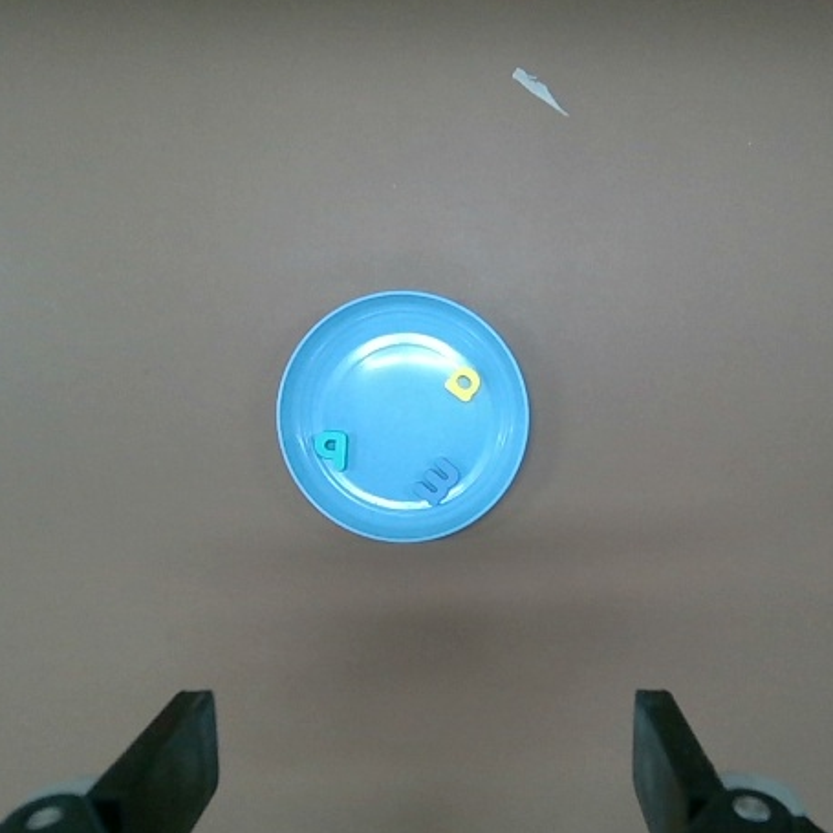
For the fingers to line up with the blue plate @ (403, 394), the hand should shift 4.6 cm left.
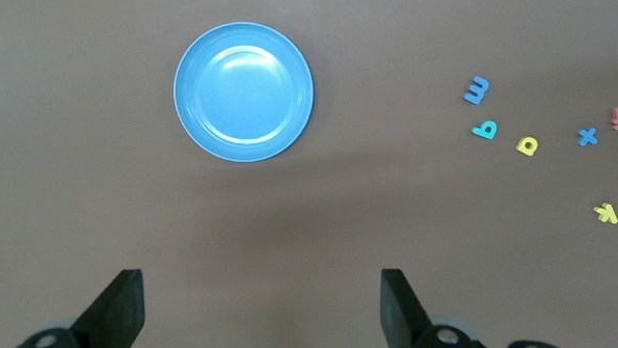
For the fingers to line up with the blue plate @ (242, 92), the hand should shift 5.8 cm left.
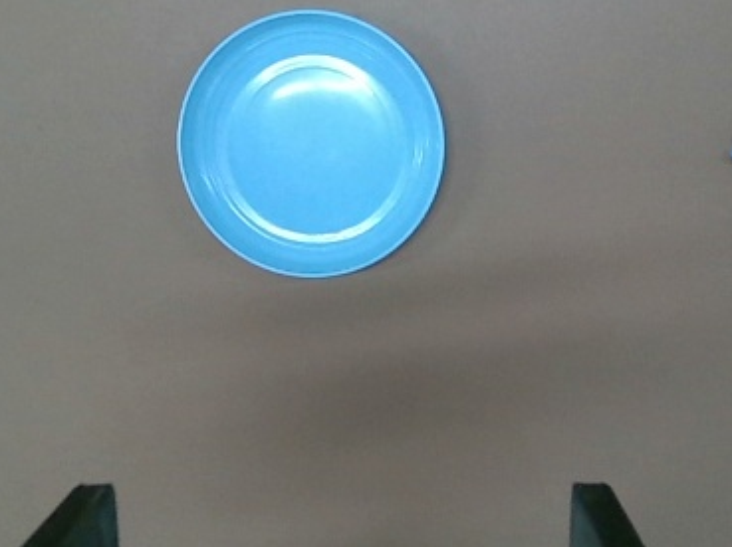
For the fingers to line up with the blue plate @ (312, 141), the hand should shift 5.3 cm left.
